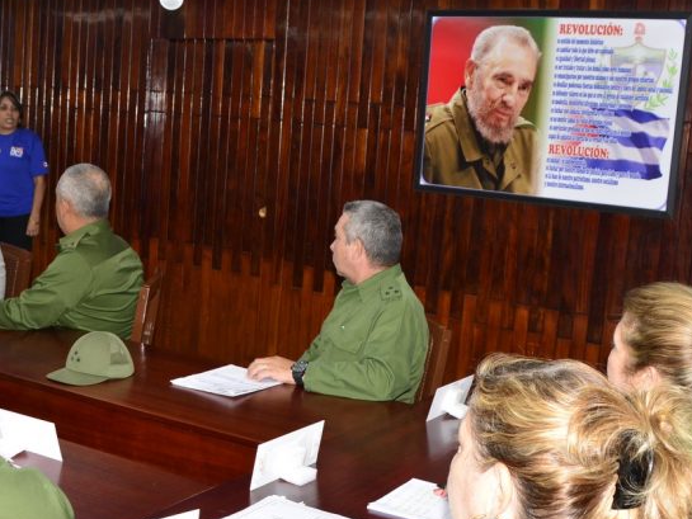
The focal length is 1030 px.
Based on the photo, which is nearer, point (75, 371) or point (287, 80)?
point (75, 371)

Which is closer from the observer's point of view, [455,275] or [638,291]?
[638,291]

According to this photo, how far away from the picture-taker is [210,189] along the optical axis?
20.6 feet

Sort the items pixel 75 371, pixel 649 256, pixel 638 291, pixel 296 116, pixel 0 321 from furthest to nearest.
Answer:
pixel 296 116
pixel 649 256
pixel 0 321
pixel 75 371
pixel 638 291

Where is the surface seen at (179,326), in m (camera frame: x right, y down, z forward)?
(-1.05, 0.43, 6.47)

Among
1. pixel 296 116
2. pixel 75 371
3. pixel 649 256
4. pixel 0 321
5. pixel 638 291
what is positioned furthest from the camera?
pixel 296 116

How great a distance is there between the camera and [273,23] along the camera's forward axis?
588 centimetres

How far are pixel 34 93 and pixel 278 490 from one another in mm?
5411

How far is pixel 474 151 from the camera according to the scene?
525 cm

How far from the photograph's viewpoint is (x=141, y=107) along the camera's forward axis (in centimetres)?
654

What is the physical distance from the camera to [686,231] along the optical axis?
15.8 ft

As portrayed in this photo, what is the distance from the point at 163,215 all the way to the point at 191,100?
0.75 metres

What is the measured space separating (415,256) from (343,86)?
103 centimetres

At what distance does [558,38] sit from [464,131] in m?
0.64

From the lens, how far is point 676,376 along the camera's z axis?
2.10 metres

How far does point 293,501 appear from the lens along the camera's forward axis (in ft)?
7.38

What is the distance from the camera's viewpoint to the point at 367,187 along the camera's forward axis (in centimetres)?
563

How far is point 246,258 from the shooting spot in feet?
20.1

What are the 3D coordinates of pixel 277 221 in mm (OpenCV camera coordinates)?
(-400, -222, 5991)

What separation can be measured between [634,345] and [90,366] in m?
1.62

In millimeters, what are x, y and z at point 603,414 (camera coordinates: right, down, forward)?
(310, 187, 1279)

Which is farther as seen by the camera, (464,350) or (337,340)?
(464,350)

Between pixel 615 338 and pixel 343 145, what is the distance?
3583mm
